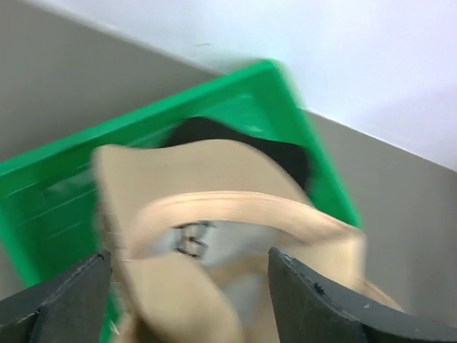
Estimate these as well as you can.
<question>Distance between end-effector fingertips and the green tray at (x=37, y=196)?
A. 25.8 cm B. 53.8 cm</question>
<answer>A</answer>
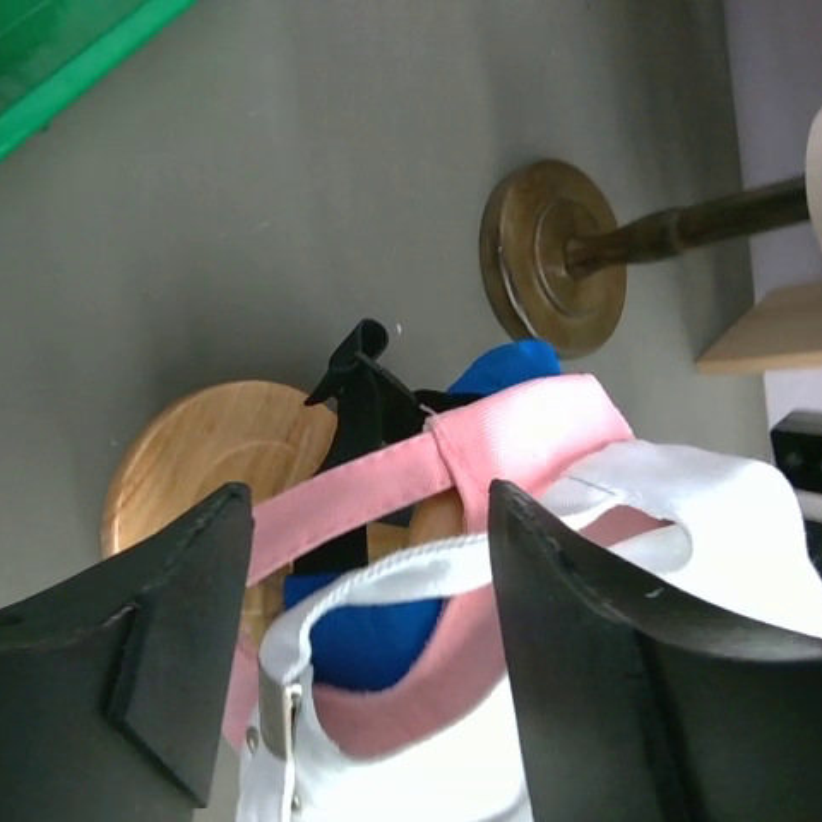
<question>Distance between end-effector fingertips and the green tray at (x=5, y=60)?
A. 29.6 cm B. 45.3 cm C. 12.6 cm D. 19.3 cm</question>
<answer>A</answer>
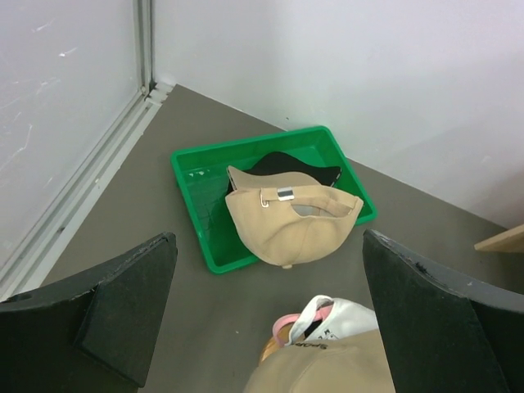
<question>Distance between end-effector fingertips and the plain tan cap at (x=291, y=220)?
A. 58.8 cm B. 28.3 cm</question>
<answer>B</answer>
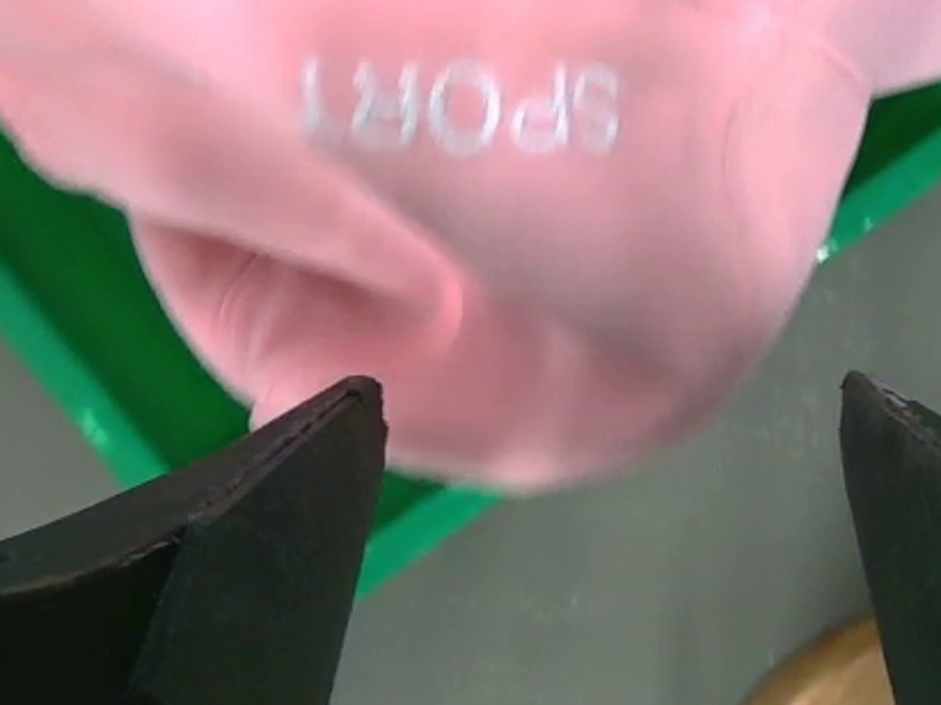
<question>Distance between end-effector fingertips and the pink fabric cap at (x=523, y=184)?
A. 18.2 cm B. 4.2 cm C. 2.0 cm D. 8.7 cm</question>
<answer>B</answer>
